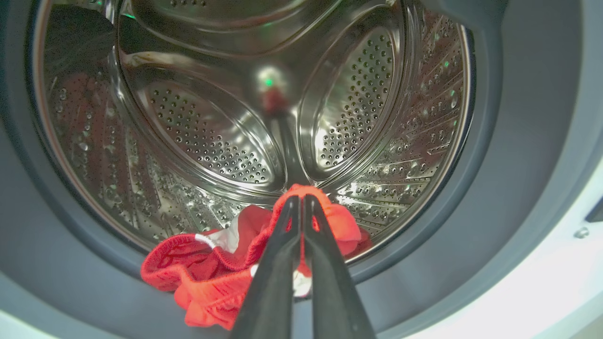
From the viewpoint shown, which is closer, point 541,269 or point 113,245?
point 541,269

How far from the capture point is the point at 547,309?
0.541 feet

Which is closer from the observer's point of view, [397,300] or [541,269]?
[541,269]

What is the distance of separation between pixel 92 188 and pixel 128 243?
60 millimetres

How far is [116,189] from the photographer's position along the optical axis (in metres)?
0.231

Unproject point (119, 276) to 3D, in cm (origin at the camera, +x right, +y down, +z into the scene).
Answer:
(-15.3, 9.2, 18.6)

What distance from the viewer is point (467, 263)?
149 mm

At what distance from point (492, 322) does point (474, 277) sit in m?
0.080

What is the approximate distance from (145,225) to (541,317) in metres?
0.368

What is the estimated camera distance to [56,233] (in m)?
0.148

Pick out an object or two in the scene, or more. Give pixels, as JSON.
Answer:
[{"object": "perforated steel drum", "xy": [212, 137]}, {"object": "red clothes", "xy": [212, 278]}, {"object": "grey-blue door seal", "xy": [494, 165]}]

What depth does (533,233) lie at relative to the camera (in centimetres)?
12.0

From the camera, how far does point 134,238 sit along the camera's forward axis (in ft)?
0.728

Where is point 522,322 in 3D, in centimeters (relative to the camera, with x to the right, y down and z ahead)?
(17.9, 12.7, 17.5)

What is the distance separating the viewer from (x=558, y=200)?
0.109m

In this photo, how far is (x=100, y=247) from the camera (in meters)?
0.183

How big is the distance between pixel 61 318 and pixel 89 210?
8.5 cm
